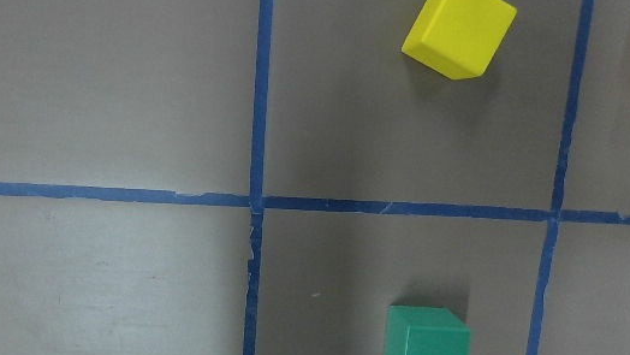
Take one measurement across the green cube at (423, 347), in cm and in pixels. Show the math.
Physical span: about 6.4 cm
Opposite edges: (385, 345), (467, 350)
Span in pixels = sqrt((467 - 385)^2 + (350 - 345)^2) = 82 px
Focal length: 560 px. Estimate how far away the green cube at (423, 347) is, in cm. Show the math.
Depth = focal length * physical span / span in pixels = 560 * 6.4 / 82 = 43.7 cm
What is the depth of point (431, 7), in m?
0.391
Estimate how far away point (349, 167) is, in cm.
43.5
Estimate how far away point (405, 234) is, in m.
0.447
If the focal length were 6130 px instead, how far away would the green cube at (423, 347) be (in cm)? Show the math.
Depth = focal length * physical span / span in pixels = 6130 * 6.4 / 82 = 478.4 cm
